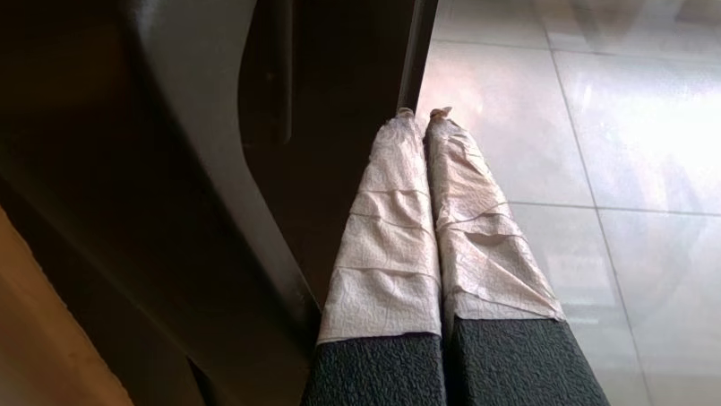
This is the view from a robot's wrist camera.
Query: Which is further into the scene, point <532, 158> or point <583, 41>? Reply in plain English.
Result: Farther: point <583, 41>
Query: Tell me which of point <651, 89> and point <611, 318> is more distant from the lens. Reply in plain English.
Result: It's point <651, 89>.
Query: Give me the range from the camera to point <708, 157>. Reply in plain English.
Result: About 1.52 metres from the camera.
Query: How far from the camera would you say point <678, 181> is? Reply in plain English.
Result: I'd estimate 1.47 metres.
